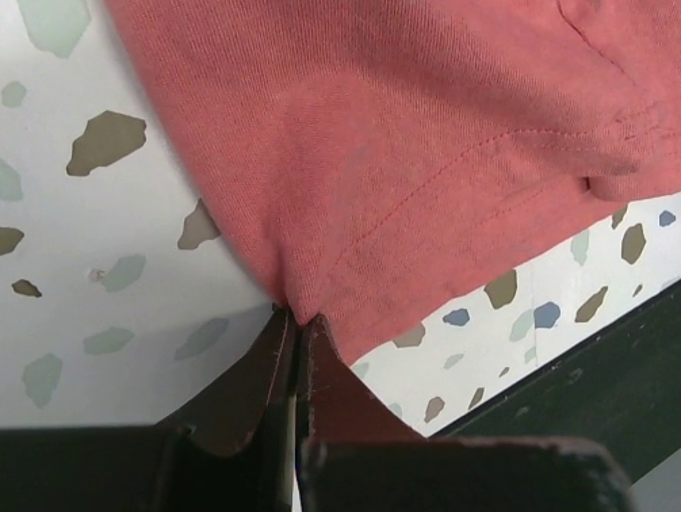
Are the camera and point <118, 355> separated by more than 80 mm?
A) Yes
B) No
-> A
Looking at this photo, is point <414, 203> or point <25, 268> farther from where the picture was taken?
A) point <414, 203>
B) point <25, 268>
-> A
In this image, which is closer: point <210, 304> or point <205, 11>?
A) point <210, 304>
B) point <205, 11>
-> B
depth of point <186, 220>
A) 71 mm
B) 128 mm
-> B
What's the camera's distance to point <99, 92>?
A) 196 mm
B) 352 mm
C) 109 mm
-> C
